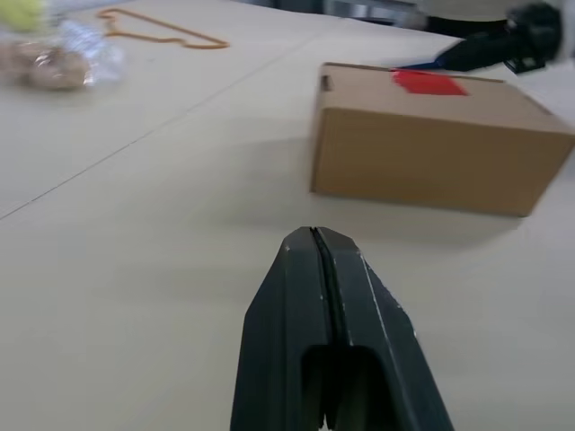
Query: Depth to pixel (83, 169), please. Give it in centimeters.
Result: I'd say 26.1 cm.
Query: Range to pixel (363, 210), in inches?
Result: Depth: 9.4 in.
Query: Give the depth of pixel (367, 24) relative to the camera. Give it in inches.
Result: Maybe 33.2 in.
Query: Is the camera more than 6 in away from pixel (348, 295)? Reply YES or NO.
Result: NO
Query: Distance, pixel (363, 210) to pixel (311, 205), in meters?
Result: 0.035 m
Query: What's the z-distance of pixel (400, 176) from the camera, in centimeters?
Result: The depth is 22.9 cm.
